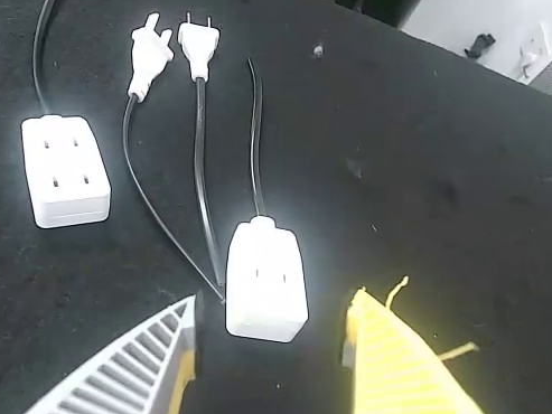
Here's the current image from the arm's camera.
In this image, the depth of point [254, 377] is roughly 20cm.
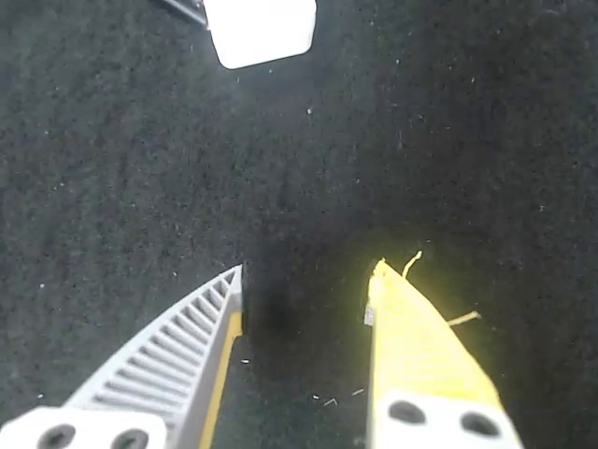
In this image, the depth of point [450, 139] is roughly 14cm.
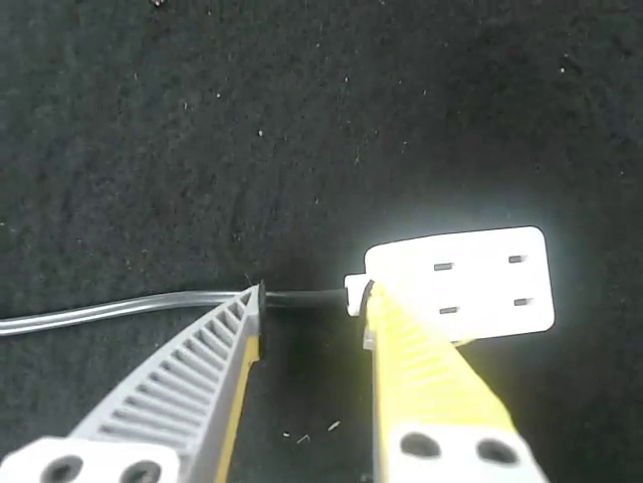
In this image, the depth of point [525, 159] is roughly 15cm.
